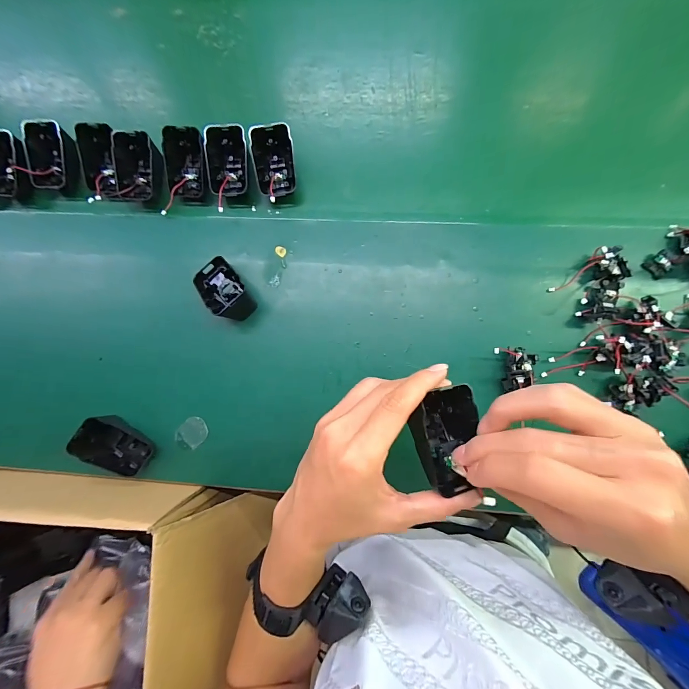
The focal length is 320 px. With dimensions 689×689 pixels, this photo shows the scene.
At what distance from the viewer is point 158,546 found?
0.270 meters

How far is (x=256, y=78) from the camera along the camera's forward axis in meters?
0.389

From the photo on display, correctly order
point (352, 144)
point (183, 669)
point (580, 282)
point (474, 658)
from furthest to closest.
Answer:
point (352, 144) → point (580, 282) → point (183, 669) → point (474, 658)

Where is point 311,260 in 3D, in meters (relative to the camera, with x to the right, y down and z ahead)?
(-0.037, -0.093, 0.357)

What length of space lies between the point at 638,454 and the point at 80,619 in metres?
0.475

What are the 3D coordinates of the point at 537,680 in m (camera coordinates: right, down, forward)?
(0.123, 0.213, 0.205)

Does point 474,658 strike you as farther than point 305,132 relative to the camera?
No

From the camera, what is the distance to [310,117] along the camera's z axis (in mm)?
380

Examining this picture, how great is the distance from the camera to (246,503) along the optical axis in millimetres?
356

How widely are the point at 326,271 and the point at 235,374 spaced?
6.21 inches

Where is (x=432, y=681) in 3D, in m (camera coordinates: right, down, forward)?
(0.059, 0.228, 0.219)

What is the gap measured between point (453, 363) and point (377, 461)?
0.588 ft

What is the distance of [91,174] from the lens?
36.9 cm

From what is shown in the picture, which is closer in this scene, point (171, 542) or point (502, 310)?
point (171, 542)

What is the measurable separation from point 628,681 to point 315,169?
51.5 centimetres

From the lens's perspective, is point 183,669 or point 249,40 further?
point 249,40

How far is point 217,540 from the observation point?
323mm

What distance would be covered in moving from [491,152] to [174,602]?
1233mm

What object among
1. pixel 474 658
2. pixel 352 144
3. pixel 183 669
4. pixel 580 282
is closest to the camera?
pixel 474 658

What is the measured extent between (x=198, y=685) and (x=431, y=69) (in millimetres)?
677

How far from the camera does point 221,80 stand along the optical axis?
1.275ft

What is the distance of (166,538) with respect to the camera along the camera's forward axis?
0.909ft

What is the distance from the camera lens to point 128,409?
0.371 meters
